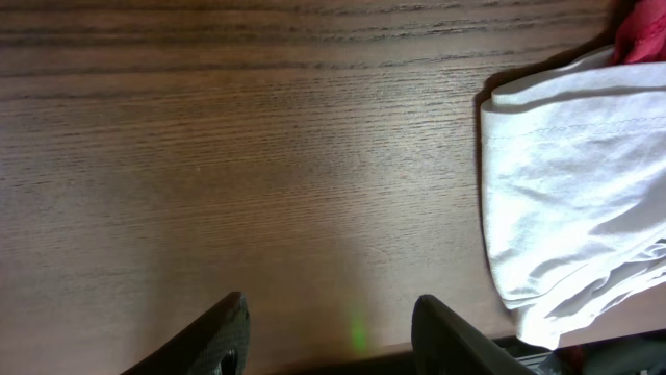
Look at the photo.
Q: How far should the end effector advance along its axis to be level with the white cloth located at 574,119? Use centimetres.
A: 8.1 centimetres more.
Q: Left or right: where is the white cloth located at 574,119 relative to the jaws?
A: Easy: right.
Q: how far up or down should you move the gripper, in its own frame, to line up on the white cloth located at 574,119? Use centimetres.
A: You'd move 3.5 centimetres up.
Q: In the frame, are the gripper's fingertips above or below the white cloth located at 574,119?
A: The gripper's fingertips appear below the white cloth located at 574,119 in the frame.
